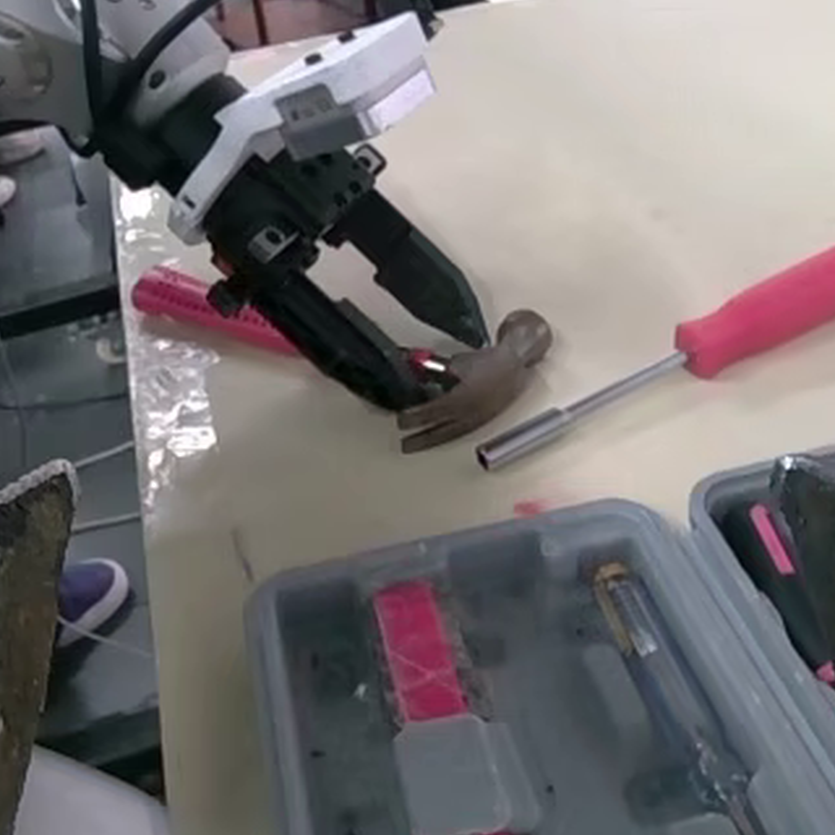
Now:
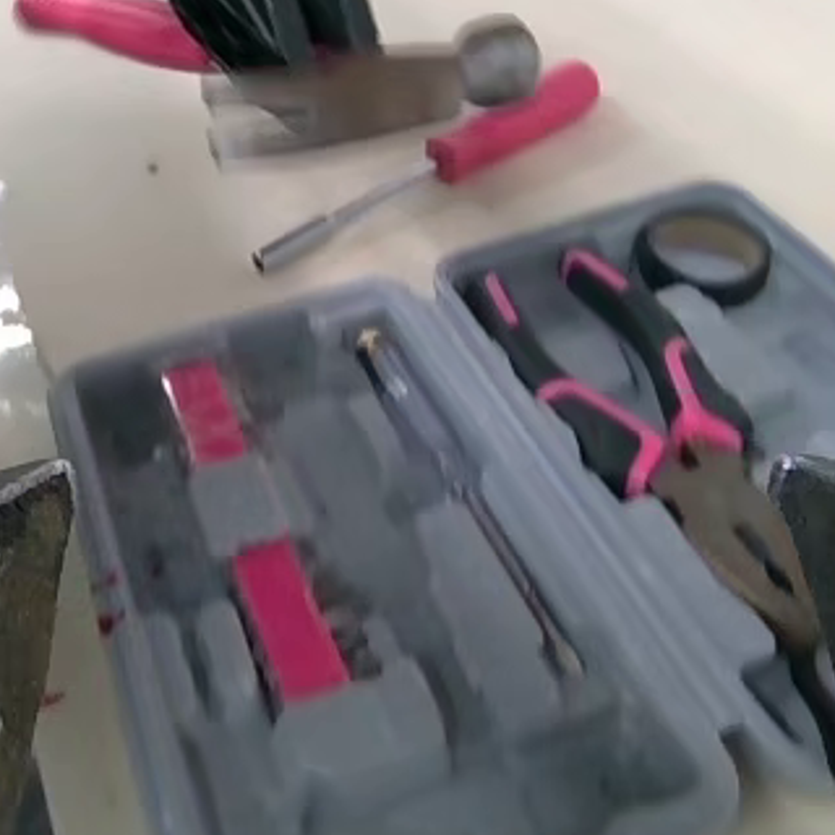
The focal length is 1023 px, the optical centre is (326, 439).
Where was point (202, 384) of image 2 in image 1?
[415, 614]
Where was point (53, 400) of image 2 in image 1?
[249, 608]
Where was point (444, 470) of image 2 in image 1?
[704, 767]
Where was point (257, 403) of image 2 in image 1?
[476, 641]
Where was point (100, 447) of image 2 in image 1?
[296, 672]
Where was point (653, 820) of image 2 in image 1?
out of view
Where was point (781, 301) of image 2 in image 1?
out of view
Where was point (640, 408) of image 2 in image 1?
out of view
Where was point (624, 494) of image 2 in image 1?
out of view
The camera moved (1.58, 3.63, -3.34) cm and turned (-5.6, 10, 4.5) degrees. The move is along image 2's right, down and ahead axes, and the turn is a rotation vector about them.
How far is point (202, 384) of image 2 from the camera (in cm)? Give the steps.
Same point in image 1: (415, 614)
Lens distortion: small
With the camera's turn undone = (415, 614) rotated by (5.6, -10, -4.5) degrees = (245, 512)
Disparity in y = 512 - 384 = 128 px
Pixels from centre = 512 - 439 = 73 px
Depth = (focal length * move down - pixels from centre * move ahead) / disparity = (1023 * 3.63 - 73 * (-3.34)) / 128 = (3713.49 - (-243.82)) / 128 = 3957.31 / 128 = 30.9 cm
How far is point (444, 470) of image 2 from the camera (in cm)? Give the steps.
Same point in image 1: (704, 767)
Lens distortion: small
With the camera's turn undone = (704, 767) rotated by (5.6, -10, -4.5) degrees = (524, 625)
Disparity in y = 625 - 470 = 155 px
Pixels from centre = 625 - 439 = 186 px
Depth = (focal length * move down - pixels from centre * move ahead) / disparity = (1023 * 3.63 - 186 * (-3.34)) / 155 = (3713.49 - (-621.24)) / 155 = 4334.73 / 155 = 28.0 cm
